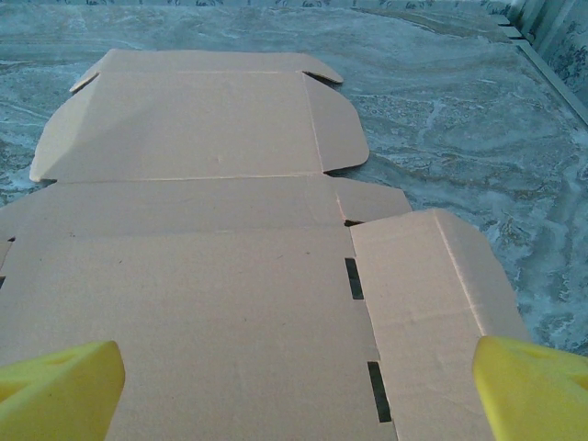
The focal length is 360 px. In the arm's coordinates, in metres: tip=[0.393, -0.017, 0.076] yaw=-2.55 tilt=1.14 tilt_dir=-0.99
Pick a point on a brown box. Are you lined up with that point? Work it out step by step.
Brown box: pixel (211, 277)
Where the gripper would land if lowered vertically: (296, 398)
Error right in the picture ≈ -0.036 m
Error up in the picture ≈ 0.047 m
Picture right, in the arm's axes = (cos(yaw), sin(yaw)) = (cos(-2.55), sin(-2.55)) = (-0.830, -0.558)
Picture up, in the arm's axes = (-sin(yaw), cos(yaw)) = (0.558, -0.830)
Move = error right × picture right + error up × picture up = -0.036 × (-0.830, -0.558) + 0.047 × (0.558, -0.830) = (0.056, -0.019) m
Target = tip + move = (0.393, -0.017) + (0.056, -0.019) = (0.449, -0.036) m
Length of the move = √(0.056² + (-0.019)²) = 0.059 m
Lined up (within 0.02 m)? 0.059 ≥ 0.02, so no
